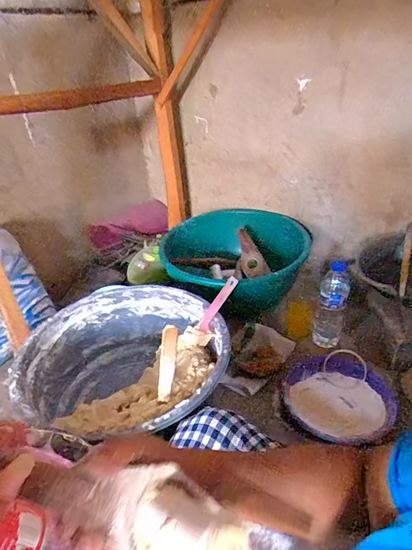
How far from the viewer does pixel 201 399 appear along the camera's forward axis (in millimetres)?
610

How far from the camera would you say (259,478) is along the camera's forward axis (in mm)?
329

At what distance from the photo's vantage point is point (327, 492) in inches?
13.45

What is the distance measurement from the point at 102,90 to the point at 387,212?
2.925ft

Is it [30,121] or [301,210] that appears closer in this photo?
[30,121]

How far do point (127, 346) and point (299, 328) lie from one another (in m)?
0.44

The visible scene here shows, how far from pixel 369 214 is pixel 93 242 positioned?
86.1 cm

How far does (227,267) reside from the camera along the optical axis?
47.11 inches

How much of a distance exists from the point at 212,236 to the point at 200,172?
23.8cm

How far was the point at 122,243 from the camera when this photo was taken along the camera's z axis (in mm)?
1293

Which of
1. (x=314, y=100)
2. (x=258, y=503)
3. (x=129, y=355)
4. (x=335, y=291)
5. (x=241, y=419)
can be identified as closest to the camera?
(x=258, y=503)

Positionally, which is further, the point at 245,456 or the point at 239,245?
the point at 239,245

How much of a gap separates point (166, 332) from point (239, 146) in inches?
32.48

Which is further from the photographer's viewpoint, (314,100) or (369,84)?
(314,100)

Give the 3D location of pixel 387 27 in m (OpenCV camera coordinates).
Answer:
(0.312, -0.425, 0.644)

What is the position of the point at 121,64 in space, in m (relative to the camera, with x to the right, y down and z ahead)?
(-0.235, -0.586, 1.047)

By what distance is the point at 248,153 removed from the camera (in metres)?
1.19

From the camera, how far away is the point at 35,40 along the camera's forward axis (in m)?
0.98

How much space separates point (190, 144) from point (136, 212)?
35.0cm

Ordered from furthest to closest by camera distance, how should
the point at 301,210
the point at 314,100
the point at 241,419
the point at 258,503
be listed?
1. the point at 301,210
2. the point at 314,100
3. the point at 241,419
4. the point at 258,503

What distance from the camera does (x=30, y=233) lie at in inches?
44.06

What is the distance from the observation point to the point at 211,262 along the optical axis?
1192 mm

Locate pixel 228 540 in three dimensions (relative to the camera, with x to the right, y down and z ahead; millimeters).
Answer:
(11, 134, 189)
